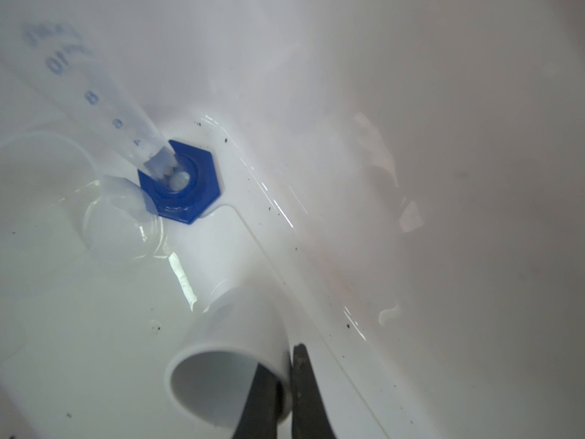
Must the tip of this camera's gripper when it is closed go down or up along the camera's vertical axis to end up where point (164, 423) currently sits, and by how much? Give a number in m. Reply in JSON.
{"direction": "down", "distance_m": 0.048}

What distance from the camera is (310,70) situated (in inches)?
5.92

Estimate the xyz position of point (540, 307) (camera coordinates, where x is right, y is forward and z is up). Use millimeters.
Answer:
(165, 171, -55)

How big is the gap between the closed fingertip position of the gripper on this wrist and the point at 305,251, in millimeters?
59

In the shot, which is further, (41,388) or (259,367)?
(41,388)

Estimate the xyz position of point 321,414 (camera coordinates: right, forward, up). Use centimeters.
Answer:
(0.7, 6.3, -4.7)

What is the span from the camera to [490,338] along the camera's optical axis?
160mm

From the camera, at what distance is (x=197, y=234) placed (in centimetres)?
13.2

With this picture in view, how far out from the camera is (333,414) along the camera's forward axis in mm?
139

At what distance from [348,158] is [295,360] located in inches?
4.27

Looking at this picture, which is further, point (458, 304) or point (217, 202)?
point (458, 304)

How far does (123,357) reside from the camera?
0.397 feet

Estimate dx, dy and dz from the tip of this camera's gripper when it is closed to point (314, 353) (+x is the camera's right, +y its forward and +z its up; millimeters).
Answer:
(18, 45, -20)

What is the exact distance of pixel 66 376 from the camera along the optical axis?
0.116 meters

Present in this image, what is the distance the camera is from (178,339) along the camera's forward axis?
127mm

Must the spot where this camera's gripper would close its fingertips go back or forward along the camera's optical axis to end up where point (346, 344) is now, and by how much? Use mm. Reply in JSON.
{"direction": "forward", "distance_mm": 48}

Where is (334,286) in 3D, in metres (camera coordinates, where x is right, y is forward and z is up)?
(0.024, 0.143, -0.036)

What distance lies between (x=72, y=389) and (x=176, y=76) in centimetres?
16.1

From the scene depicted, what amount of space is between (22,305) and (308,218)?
0.151 m

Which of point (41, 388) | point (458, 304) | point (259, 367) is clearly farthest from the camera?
point (458, 304)

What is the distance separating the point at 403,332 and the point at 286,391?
0.325 ft

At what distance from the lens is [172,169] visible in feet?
0.413

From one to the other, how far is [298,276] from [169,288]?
7.0 cm

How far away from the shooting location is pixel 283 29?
14.9 cm

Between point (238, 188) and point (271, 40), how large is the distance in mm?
86

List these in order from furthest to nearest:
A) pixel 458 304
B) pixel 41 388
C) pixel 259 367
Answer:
pixel 458 304
pixel 41 388
pixel 259 367
